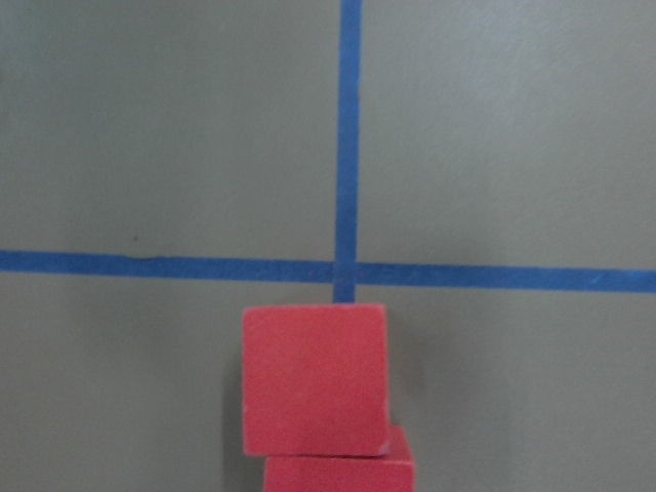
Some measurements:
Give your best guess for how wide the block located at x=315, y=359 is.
The real width of the block located at x=315, y=359 is roughly 5.0 cm.
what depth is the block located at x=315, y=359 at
From the viewpoint of this photo, the block located at x=315, y=359 is 16.4 cm away.
